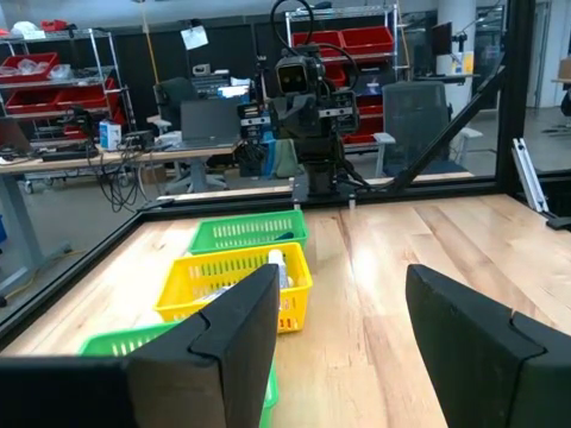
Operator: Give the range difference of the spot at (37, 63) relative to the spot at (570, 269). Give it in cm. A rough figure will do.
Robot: Roughly 347 cm.
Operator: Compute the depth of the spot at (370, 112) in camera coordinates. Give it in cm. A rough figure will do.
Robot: Around 336 cm.
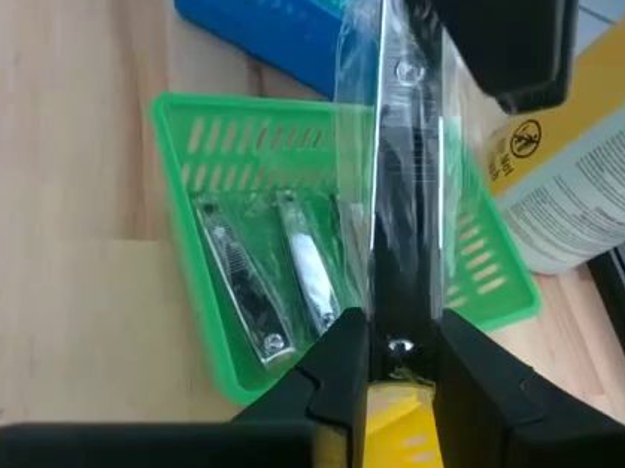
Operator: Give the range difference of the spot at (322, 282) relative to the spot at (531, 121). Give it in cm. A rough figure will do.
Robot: Roughly -5 cm.
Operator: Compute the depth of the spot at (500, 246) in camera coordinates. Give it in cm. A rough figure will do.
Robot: Around 22 cm.
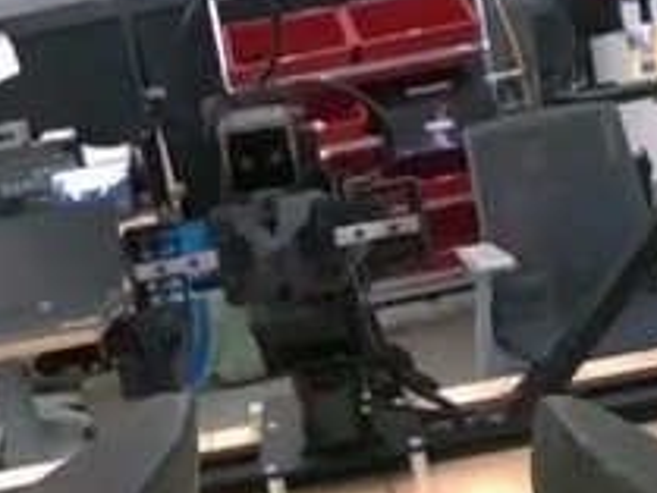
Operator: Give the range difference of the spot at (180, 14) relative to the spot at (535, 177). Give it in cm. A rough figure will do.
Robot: Roughly 175 cm.
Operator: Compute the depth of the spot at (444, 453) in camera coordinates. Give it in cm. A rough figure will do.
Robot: Around 77 cm.
